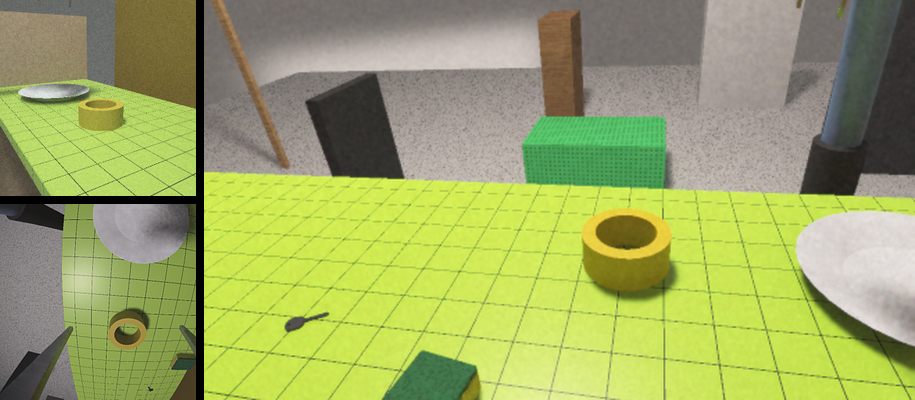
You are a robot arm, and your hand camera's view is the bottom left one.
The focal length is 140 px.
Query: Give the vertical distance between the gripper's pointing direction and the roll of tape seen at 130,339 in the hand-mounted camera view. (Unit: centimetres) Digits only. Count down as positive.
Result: +21
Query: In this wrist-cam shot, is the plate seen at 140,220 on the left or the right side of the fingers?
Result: right
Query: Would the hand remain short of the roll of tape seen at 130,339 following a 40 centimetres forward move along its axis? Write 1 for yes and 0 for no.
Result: 0
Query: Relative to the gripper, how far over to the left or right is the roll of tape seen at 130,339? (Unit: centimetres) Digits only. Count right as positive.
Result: +2
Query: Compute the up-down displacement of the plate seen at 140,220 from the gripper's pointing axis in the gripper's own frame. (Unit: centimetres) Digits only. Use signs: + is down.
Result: -14
